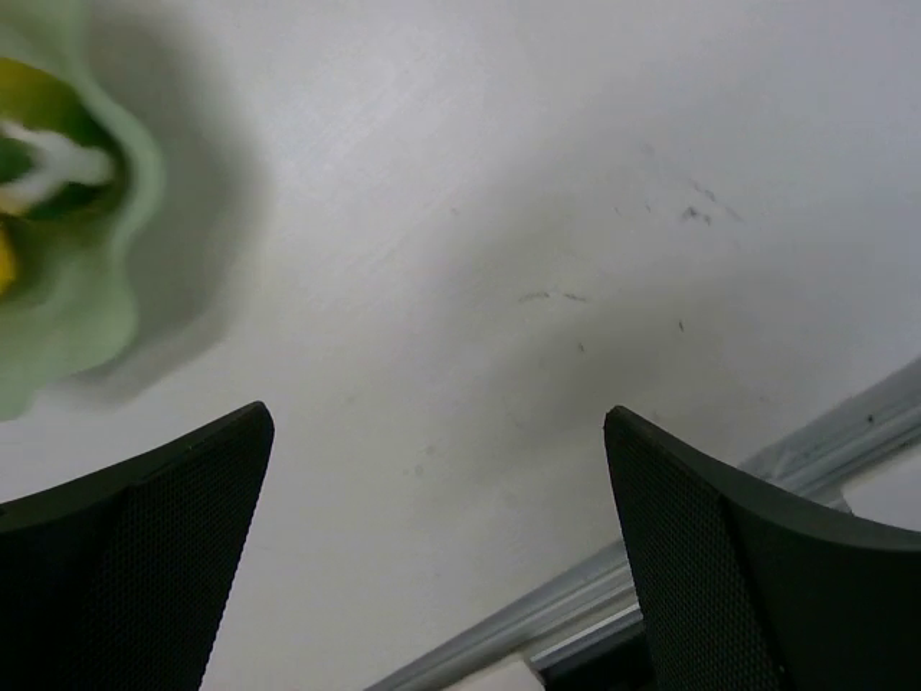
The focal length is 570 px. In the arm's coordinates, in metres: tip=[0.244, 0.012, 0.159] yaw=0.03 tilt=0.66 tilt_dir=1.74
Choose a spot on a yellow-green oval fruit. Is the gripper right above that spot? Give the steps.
Yellow-green oval fruit: at (62, 166)
Going straight down, the gripper lands at: (480, 318)
Error right in the image ≈ -0.181 m
Error up in the image ≈ 0.072 m
Image right, in the arm's axes = (cos(yaw), sin(yaw)) = (cos(0.03), sin(0.03)) = (1.000, 0.030)
Image up, in the arm's axes = (-sin(yaw), cos(yaw)) = (-0.030, 1.000)
Move = error right × image right + error up × image up = -0.181 × (1.000, 0.030) + 0.072 × (-0.030, 1.000) = (-0.183, 0.067) m
New position = tip + move = (0.244, 0.012) + (-0.183, 0.067) = (0.061, 0.079) m
Length of the move = √((-0.183)² + 0.067²) = 0.195 m
Lined up (within 0.02 m)? 0.195 ≥ 0.02, so no
